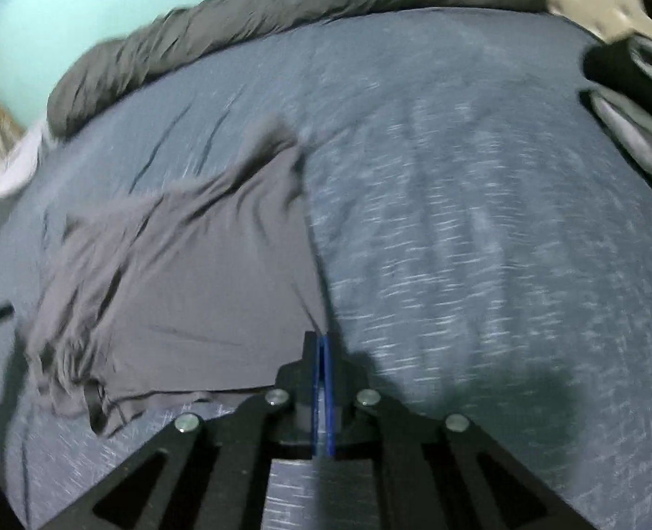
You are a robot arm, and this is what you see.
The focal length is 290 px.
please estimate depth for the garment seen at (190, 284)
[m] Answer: Around 0.206 metres
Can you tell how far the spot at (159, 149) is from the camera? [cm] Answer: Around 35.0 centimetres
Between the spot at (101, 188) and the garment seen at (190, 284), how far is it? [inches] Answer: Around 13.0 inches
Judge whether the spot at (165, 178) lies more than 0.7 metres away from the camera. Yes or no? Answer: No
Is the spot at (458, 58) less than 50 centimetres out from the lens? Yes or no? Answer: Yes
